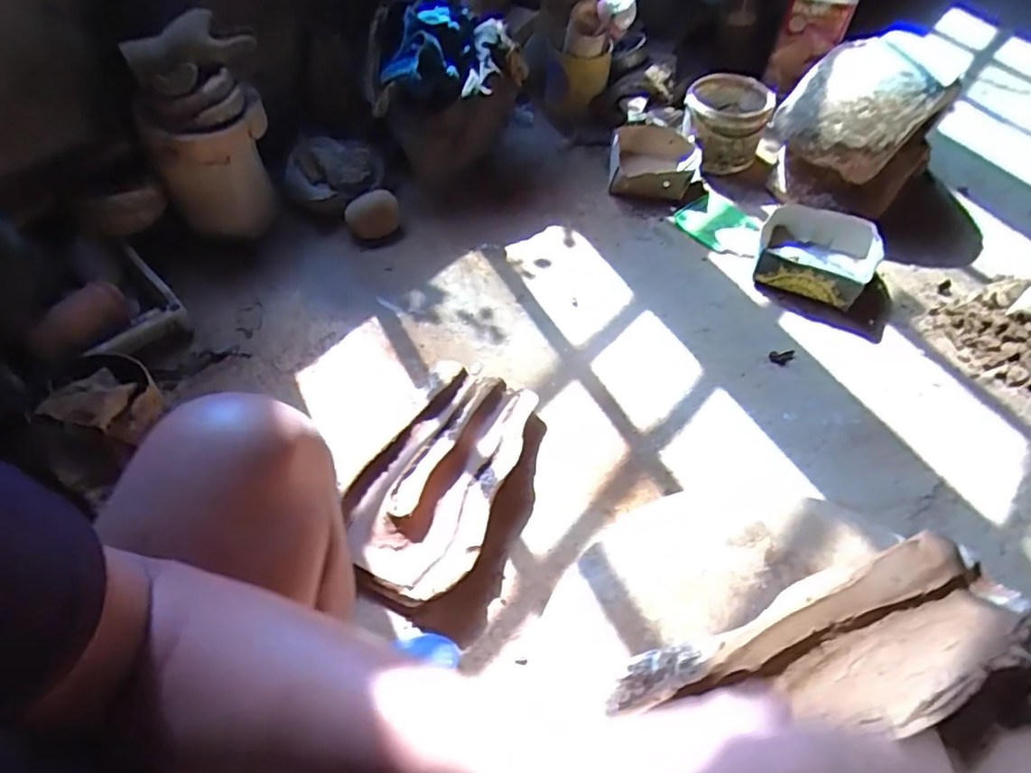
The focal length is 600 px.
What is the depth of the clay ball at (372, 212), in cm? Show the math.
Edges: (344, 215), (400, 215)
Real span ≈ 11.2 cm
Apparent span = 400 - 344 = 56 px
Distance from the camera = focal length × real span / apparent span = 600 × 11.2 / 56 = 120.0 cm
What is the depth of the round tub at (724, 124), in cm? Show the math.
Edges: (730, 73), (730, 175)
Real span ≈ 23.4 cm
Apparent span = 175 - 73 = 102 px
Distance from the camera = focal length × real span / apparent span = 600 × 23.4 / 102 = 137.6 cm
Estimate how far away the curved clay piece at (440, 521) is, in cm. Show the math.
Edges: (498, 376), (389, 607)
Real span ≈ 36.8 cm
Apparent span = √((498 - 389)² + (607 - 376)²) = 255 px
Distance from the camera = focal length × real span / apparent span = 600 × 36.8 / 255 = 86.6 cm
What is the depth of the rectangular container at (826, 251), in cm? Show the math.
Edges: (760, 234), (875, 272)
Real span ≈ 23.1 cm
Apparent span = √((875 - 760)² + (272 - 234)²) = 121 px
Distance from the camera = focal length × real span / apparent span = 600 × 23.1 / 121 = 114.5 cm
